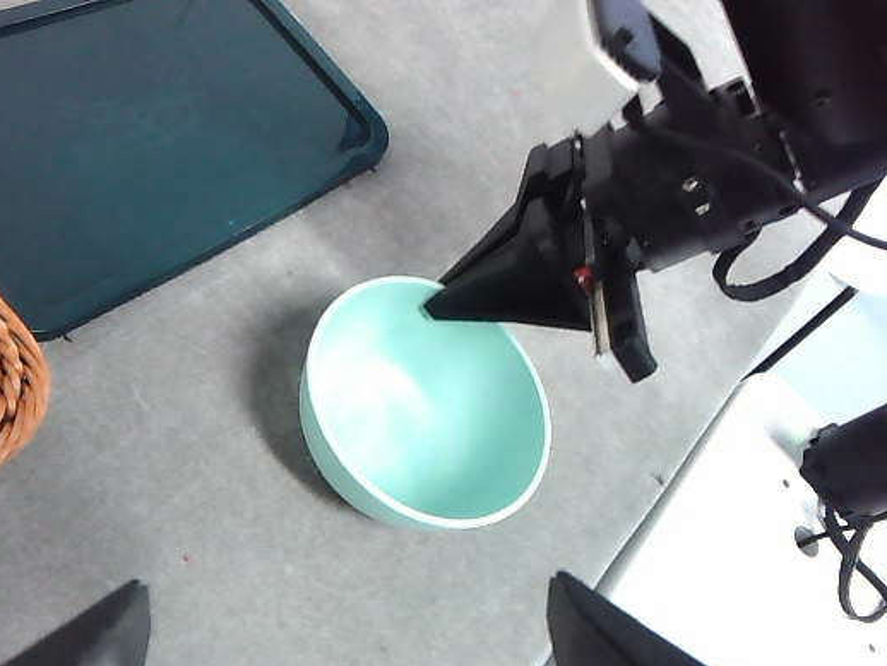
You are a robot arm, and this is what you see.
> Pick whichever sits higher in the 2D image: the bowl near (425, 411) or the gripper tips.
The bowl near (425, 411)
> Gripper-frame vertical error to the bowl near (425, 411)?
Down 0.070 metres
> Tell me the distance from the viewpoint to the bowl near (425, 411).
0.403 metres
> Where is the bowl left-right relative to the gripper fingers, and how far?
Right 0.037 metres
